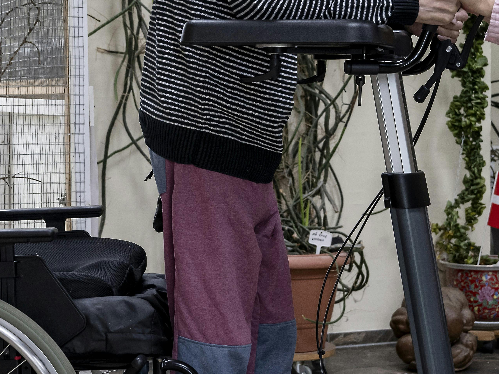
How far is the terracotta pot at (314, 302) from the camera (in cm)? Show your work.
Edge pixels: (312, 254), (314, 352)
Physical size: about 30.7 cm
Size in the image = sqrt((314 - 312)^2 + (352 - 254)^2) = 98 px
Focal length: about 1170 px
Distance from the camera = focal length * physical size / size in the image = 1170 * 30.7 / 98 = 366.5 cm
